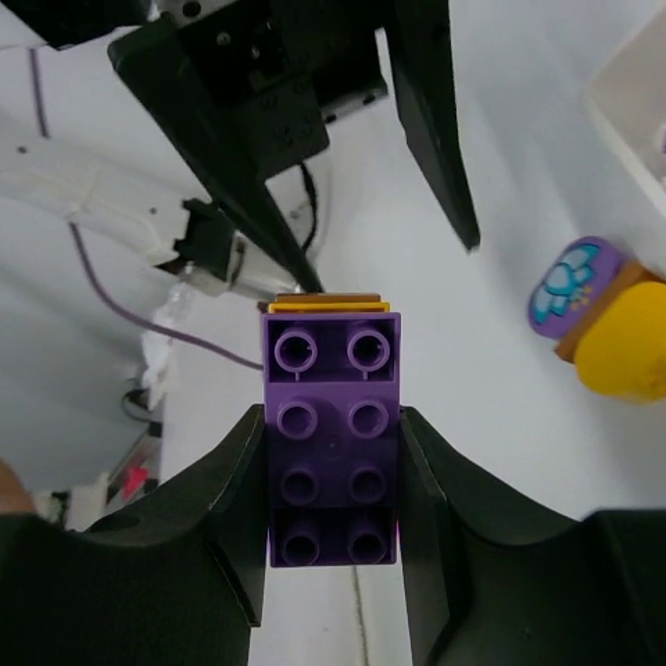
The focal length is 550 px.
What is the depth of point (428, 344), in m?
0.440
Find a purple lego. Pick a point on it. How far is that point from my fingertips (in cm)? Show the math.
Where the fingertips would meet: pixel (334, 419), depth ~ 14.9 cm
Purple lego: pixel (332, 361), depth ~ 12.7 cm
Forward = object depth - fingertip depth = 12.7 - 14.9 = -2.2 cm
Right of the fingertips ~ 0.0 cm
Down from the fingertips ~ -1.7 cm
Distance = sqrt(forward**2 + right**2 + down**2) = sqrt((-2.2)**2 + 0.0**2 + (-1.7)**2) = 2.8 cm
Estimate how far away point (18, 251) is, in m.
1.093
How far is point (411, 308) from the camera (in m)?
0.468
